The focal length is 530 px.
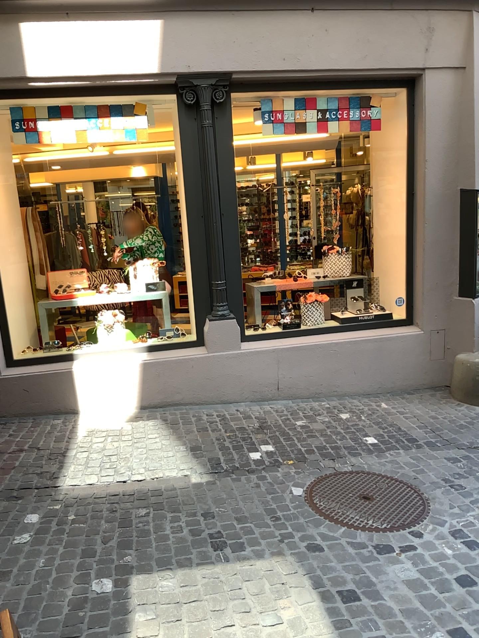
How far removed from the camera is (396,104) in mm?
4676

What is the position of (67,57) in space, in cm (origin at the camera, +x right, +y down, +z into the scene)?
(-131, -196, 402)

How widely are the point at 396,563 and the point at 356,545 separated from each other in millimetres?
218

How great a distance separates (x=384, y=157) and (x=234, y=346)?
7.24ft

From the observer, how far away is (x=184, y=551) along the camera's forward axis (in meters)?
2.67

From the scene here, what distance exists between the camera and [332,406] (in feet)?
15.5

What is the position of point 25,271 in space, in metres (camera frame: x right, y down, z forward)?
(-1.97, -0.42, 4.88)

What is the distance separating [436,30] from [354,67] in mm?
844

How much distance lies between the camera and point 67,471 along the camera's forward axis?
3580 mm

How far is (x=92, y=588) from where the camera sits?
7.82ft

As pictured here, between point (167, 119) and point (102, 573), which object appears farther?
point (167, 119)

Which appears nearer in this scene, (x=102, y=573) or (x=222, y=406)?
(x=102, y=573)

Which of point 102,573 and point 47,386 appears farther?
point 47,386

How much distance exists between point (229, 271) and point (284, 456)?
167 cm

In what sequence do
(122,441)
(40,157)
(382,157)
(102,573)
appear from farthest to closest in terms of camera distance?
(382,157)
(40,157)
(122,441)
(102,573)

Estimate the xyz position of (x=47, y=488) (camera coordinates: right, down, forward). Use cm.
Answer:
(-121, 108, 334)

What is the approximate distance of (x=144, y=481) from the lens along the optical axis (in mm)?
3443

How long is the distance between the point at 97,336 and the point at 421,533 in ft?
10.4

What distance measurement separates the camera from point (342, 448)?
12.8ft

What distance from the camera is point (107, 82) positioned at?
4.09 metres

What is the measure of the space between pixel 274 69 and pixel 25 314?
3.06 m

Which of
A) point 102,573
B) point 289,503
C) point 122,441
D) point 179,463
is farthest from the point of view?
point 122,441

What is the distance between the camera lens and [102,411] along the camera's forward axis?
4.54 m
